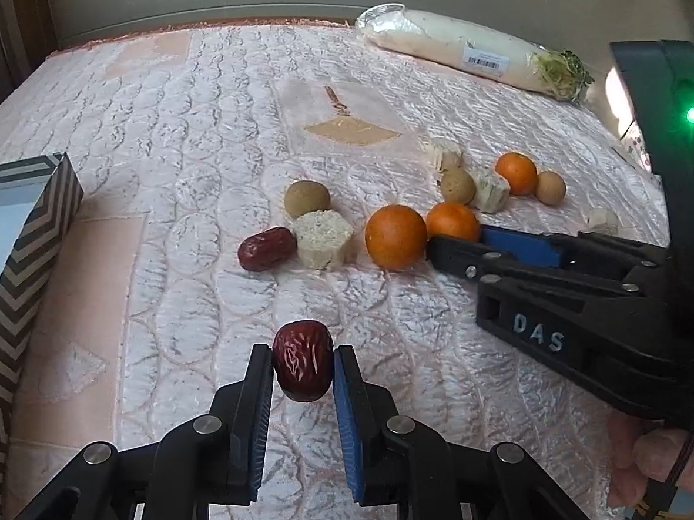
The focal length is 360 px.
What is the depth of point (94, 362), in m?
0.143
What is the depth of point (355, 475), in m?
0.072
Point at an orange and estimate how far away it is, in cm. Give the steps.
Location: (394, 234)
Edge pixels: (396, 204), (396, 269)
Apparent size = 269 - 204 = 65 px
True size: about 3.2 cm
Depth = focal length * true size / apparent size = 360 * 3.2 / 65 = 17.7 cm
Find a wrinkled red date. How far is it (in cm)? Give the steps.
Location: (303, 348)
Edge pixels: (301, 321), (305, 401)
Apparent size = sqrt((305 - 301)^2 + (401 - 321)^2) = 80 px
True size: about 2.7 cm
Depth = focal length * true size / apparent size = 360 * 2.7 / 80 = 12.2 cm
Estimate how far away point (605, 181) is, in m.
0.264
